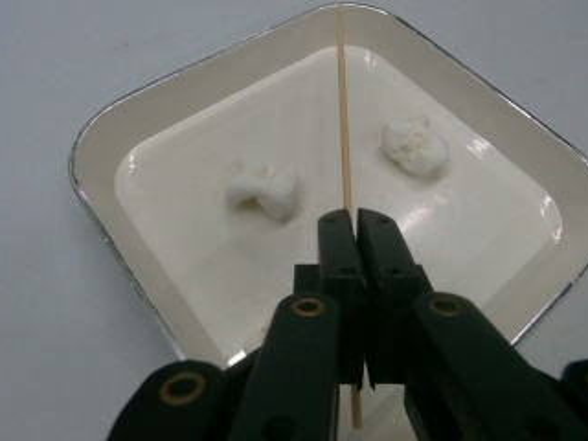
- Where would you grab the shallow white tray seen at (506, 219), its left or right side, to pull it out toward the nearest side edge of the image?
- right
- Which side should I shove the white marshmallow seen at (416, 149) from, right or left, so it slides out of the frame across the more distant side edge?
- right
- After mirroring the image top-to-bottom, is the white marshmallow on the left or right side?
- right
